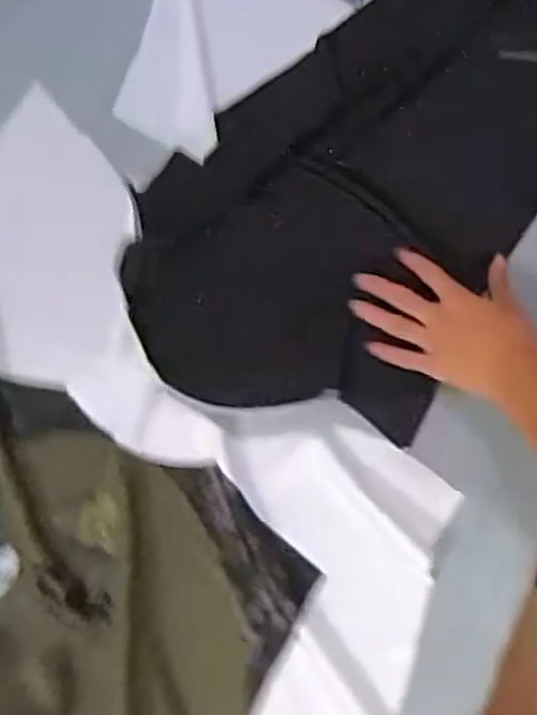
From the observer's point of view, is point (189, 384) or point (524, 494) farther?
point (189, 384)

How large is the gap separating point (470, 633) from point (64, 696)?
30.3 centimetres

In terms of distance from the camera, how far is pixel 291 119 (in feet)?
2.201

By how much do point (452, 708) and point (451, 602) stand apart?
67 mm

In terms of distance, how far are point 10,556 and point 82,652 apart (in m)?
0.094

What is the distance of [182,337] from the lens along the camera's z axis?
25.45 inches

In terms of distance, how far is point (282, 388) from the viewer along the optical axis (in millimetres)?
634

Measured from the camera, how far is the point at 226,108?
68.3 cm

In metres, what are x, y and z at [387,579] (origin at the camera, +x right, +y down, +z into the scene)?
(0.099, 0.169, 0.600)

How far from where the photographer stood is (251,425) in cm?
63.3

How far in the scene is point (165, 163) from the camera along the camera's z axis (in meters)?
0.688

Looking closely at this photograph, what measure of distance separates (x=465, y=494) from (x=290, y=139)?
0.364 m

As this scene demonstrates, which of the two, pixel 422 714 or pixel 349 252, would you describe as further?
pixel 349 252

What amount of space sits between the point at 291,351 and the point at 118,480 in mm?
172

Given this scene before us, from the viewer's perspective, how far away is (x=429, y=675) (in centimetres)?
58.4

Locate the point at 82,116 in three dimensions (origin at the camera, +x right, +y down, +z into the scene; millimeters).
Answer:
(-193, -251, 724)

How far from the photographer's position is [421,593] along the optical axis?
1.945 ft

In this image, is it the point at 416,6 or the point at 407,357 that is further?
the point at 416,6

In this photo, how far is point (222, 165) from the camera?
2.221ft

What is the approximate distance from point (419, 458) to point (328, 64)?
0.396 m

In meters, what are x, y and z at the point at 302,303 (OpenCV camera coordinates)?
(0.030, -0.050, 0.635)
